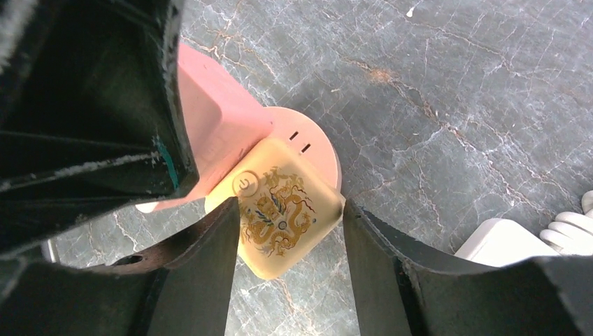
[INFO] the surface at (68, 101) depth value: 6.0 centimeters
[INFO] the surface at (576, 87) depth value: 20.5 centimeters
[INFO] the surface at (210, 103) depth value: 11.3 centimeters
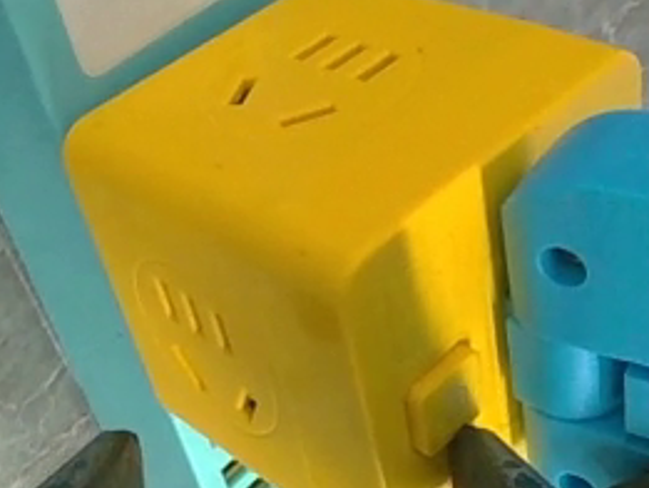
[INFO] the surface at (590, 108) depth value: 14.2 centimeters
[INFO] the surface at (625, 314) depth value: 12.4 centimeters
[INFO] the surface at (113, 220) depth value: 14.9 centimeters
